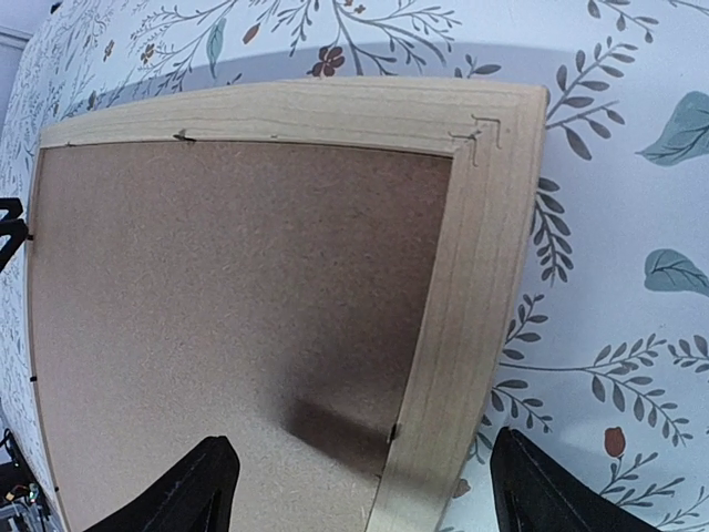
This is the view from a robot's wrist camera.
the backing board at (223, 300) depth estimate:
123 mm
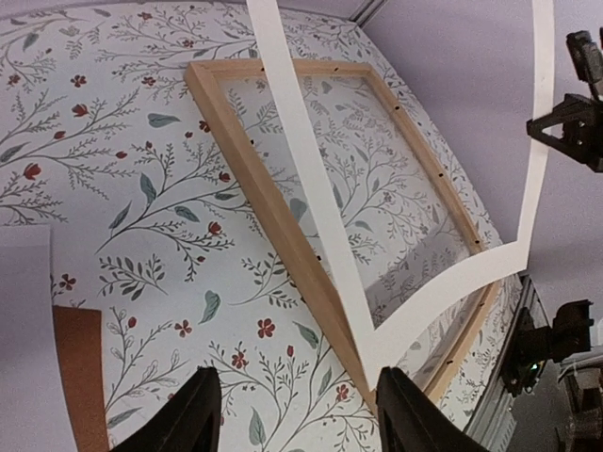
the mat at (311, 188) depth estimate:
250 mm
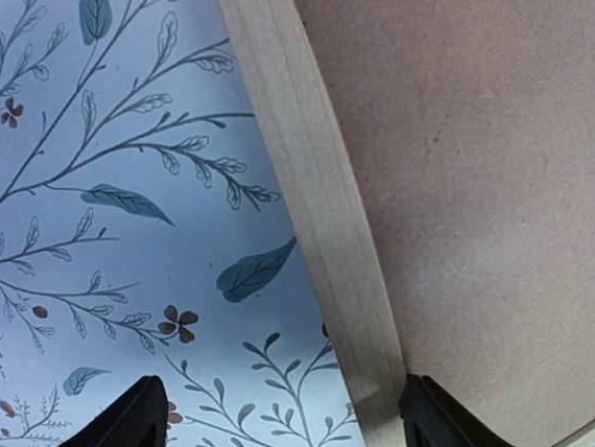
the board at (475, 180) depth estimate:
96 mm
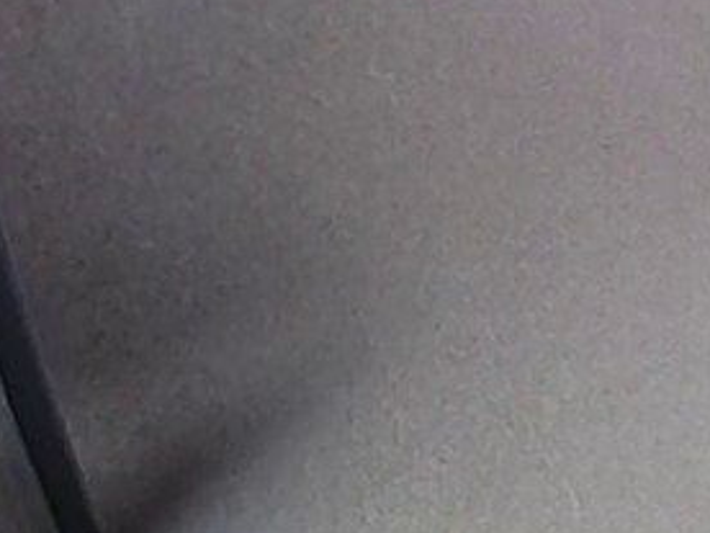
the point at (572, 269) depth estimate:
192 mm
